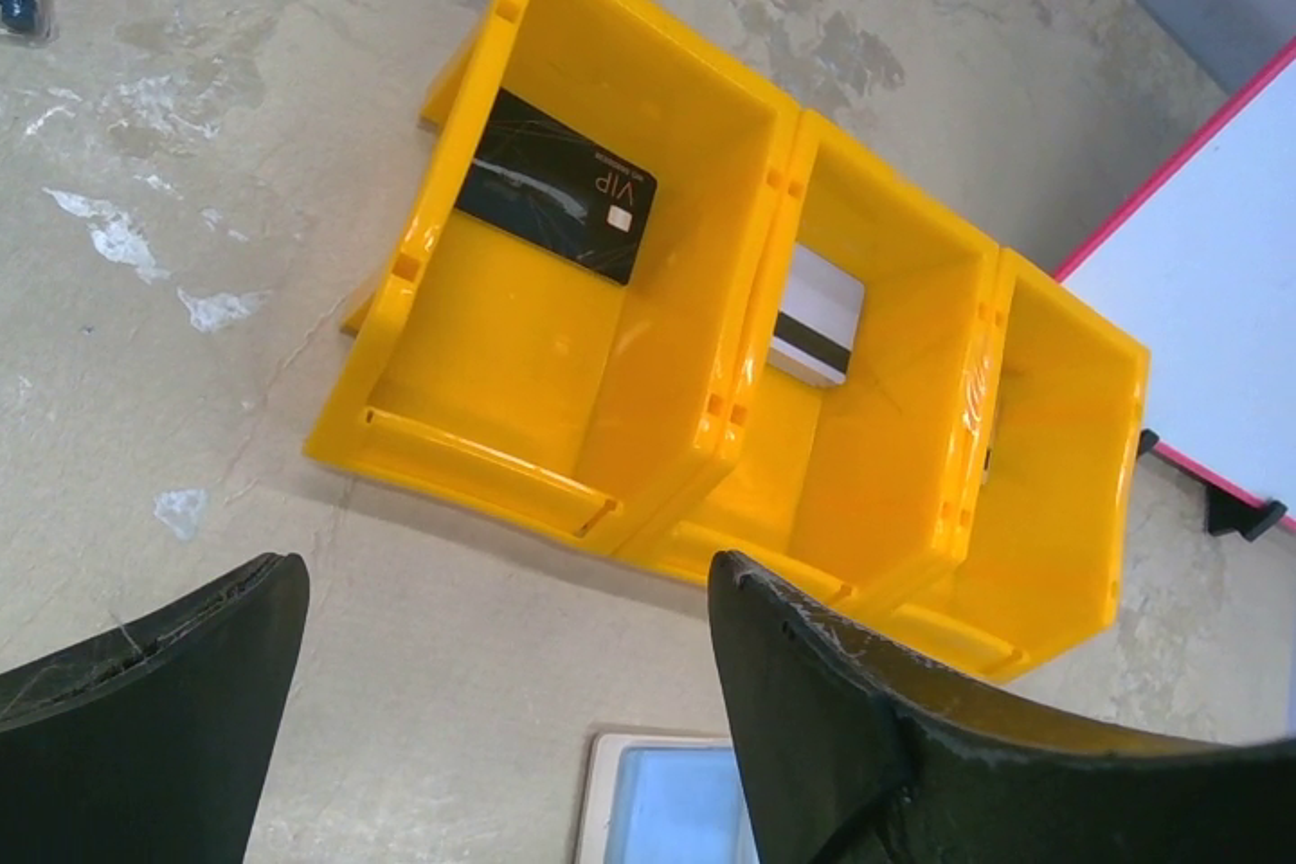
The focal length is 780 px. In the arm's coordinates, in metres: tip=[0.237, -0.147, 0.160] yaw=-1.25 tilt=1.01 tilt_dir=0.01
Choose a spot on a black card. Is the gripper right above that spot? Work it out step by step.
Black card: pixel (562, 193)
Where the gripper would land: (341, 545)
Gap right in the picture: about 0.084 m
Gap up in the picture: about 0.144 m
Picture right, in the arm's axes = (cos(yaw), sin(yaw)) = (cos(-1.25), sin(-1.25)) = (0.315, -0.949)
Picture up, in the arm's axes = (-sin(yaw), cos(yaw)) = (0.949, 0.315)
Move = gap right * picture right + gap up * picture up = 0.084 * (0.315, -0.949) + 0.144 * (0.949, 0.315) = (0.163, -0.034) m
New position = tip + move = (0.237, -0.147) + (0.163, -0.034) = (0.400, -0.181) m
Distance to move = sqrt(0.163^2 + (-0.034)^2) = 0.167 m
Lined up (within 0.02 m)? 0.167 >= 0.02, so no
